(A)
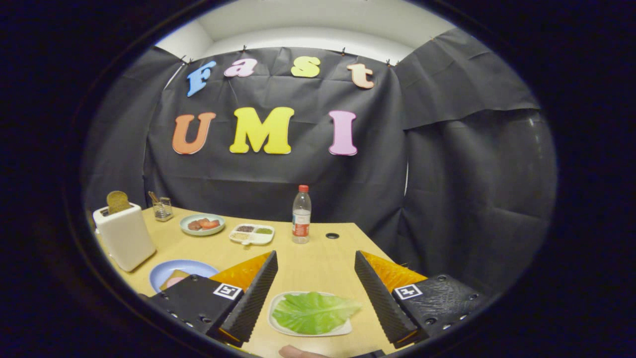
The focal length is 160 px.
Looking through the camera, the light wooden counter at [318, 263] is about 411mm away.
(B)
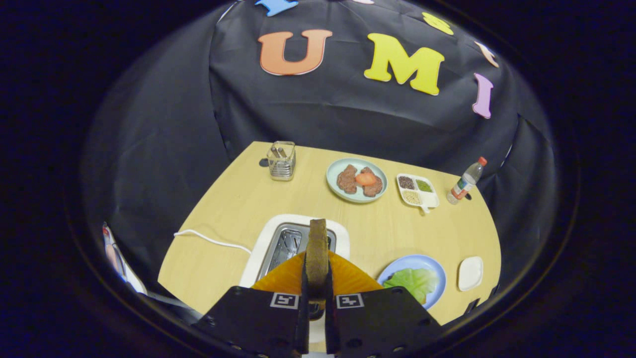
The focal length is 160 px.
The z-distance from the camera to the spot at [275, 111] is 647mm.
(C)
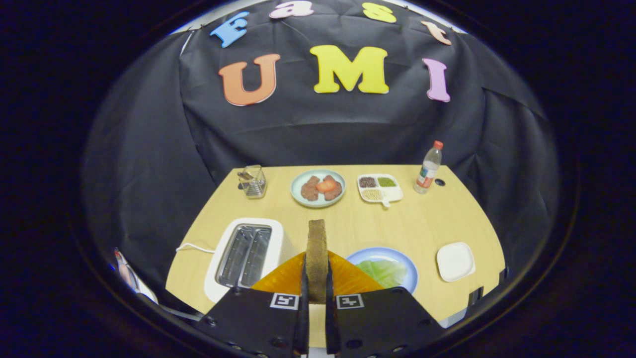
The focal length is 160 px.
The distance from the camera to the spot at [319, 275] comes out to 94mm.
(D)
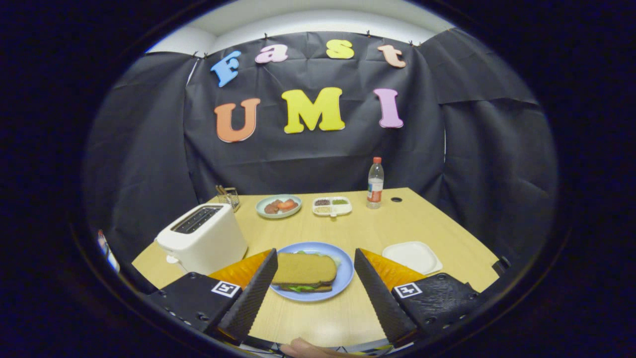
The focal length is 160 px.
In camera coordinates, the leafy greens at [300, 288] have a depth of 237mm.
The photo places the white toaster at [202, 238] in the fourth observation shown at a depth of 218mm.
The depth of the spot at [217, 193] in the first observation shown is 778mm.
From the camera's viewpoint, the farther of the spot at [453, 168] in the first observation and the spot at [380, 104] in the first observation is the spot at [380, 104] in the first observation.
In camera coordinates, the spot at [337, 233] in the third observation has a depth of 429mm.
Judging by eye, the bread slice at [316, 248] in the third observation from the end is 118mm from the camera.
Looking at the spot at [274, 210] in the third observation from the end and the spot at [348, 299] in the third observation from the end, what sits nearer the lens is the spot at [348, 299] in the third observation from the end.
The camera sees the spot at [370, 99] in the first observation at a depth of 863mm.
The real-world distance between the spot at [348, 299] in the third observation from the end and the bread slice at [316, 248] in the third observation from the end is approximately 61mm.
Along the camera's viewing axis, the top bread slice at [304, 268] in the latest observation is 281mm out.
